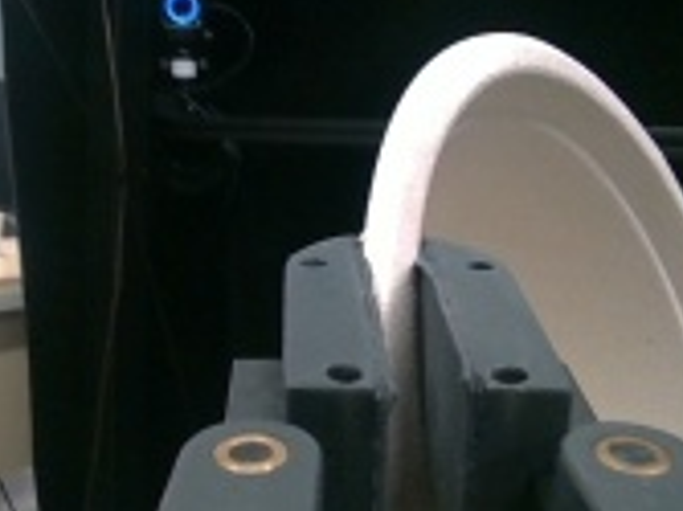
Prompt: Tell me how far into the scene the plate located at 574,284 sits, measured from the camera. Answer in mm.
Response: The camera is 220 millimetres from the plate located at 574,284.

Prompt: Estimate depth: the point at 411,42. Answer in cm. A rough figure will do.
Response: Roughly 134 centimetres from the viewpoint.

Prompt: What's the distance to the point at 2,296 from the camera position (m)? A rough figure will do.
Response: I'd estimate 1.71 metres.

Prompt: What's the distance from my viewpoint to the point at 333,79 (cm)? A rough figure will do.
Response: Looks like 143 centimetres.

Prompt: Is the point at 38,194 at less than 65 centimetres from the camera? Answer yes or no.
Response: No

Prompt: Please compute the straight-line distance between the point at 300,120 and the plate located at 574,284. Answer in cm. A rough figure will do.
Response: roughly 124 centimetres

